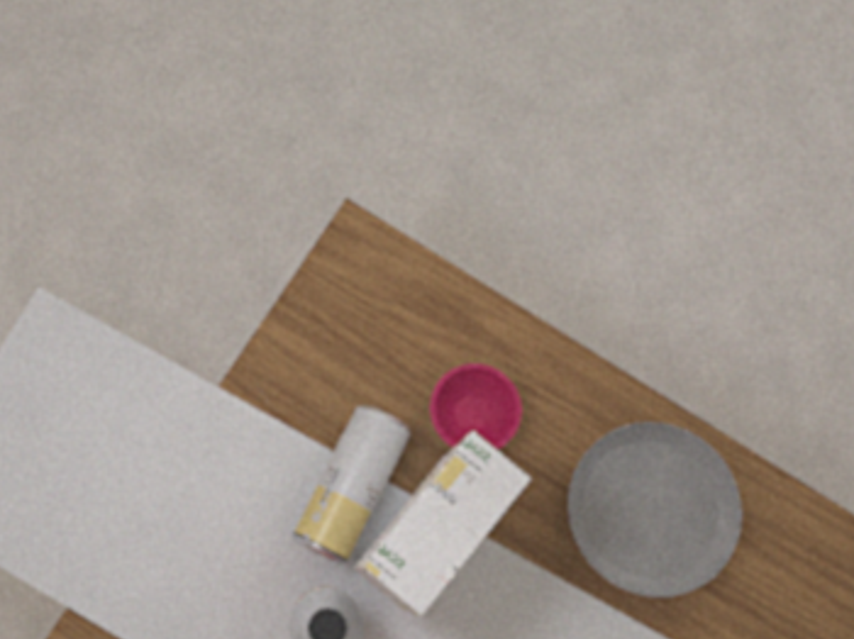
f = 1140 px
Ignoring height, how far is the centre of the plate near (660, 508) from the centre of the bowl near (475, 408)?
18 centimeters.
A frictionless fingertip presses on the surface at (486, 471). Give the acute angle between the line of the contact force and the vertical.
0 degrees.
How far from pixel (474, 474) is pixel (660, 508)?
28 centimeters.
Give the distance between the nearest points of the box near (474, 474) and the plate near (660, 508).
7 centimeters.
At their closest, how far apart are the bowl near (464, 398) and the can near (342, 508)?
2 centimeters.
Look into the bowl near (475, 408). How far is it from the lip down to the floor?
3 centimeters.
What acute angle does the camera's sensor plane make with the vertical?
76 degrees.
